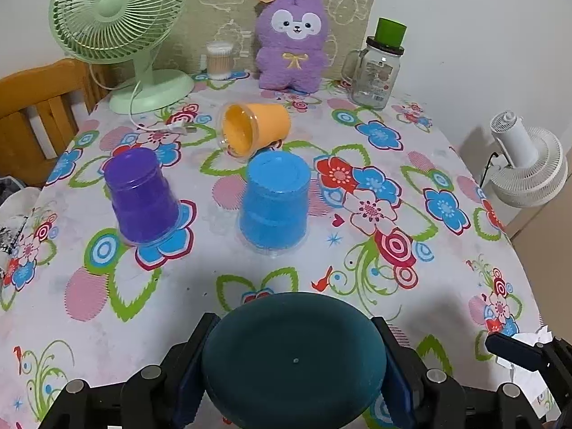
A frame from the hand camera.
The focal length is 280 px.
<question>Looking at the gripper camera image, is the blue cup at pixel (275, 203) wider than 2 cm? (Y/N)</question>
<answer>Y.</answer>
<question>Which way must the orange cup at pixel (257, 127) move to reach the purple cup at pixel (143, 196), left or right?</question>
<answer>Left.</answer>
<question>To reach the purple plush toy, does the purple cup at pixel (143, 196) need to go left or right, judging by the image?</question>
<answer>Right.</answer>
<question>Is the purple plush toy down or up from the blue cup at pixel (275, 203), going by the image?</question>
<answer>Up.</answer>
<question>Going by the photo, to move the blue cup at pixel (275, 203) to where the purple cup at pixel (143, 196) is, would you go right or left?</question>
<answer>Left.</answer>
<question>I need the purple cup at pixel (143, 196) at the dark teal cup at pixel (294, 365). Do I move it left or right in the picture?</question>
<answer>Right.</answer>
